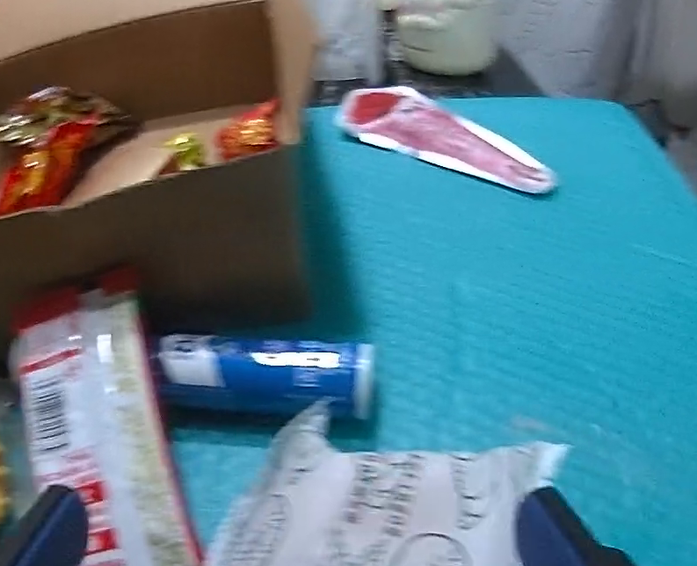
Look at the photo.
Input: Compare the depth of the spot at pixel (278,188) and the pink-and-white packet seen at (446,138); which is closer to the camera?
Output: The spot at pixel (278,188).
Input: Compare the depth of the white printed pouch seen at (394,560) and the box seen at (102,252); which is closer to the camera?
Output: The white printed pouch.
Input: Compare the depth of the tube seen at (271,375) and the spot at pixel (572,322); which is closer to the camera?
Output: The tube seen at (271,375).
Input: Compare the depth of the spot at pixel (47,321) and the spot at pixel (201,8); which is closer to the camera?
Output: The spot at pixel (47,321).
